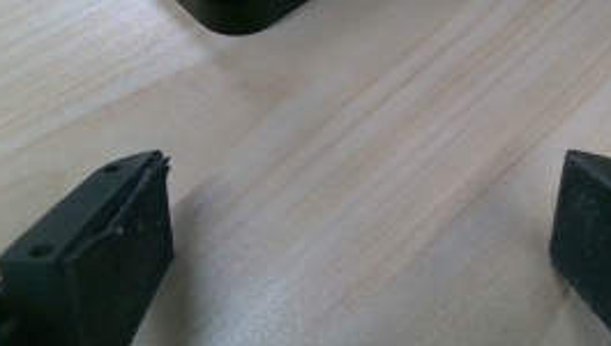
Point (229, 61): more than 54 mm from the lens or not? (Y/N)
Y
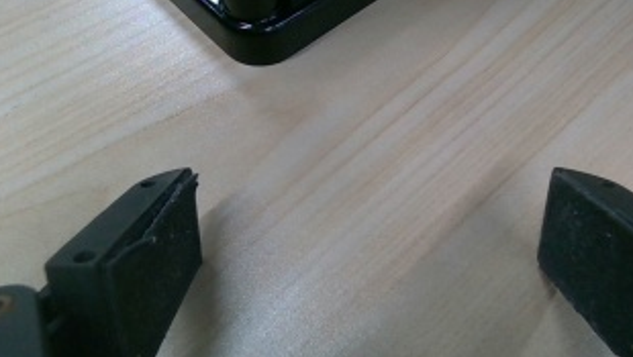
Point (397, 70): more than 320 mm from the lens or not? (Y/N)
N
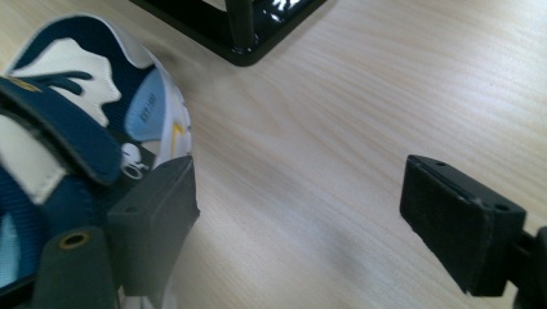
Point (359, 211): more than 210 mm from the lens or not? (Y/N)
N
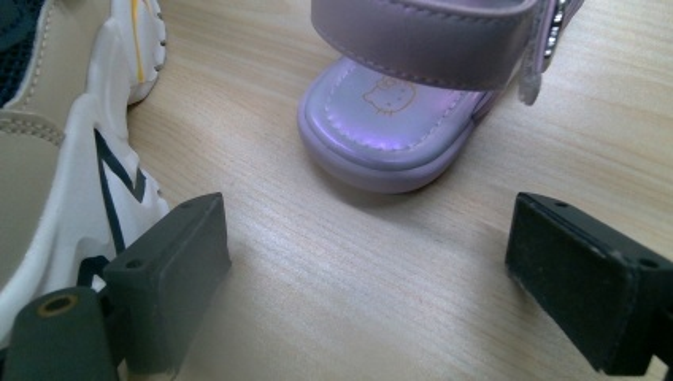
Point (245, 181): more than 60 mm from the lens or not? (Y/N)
Y
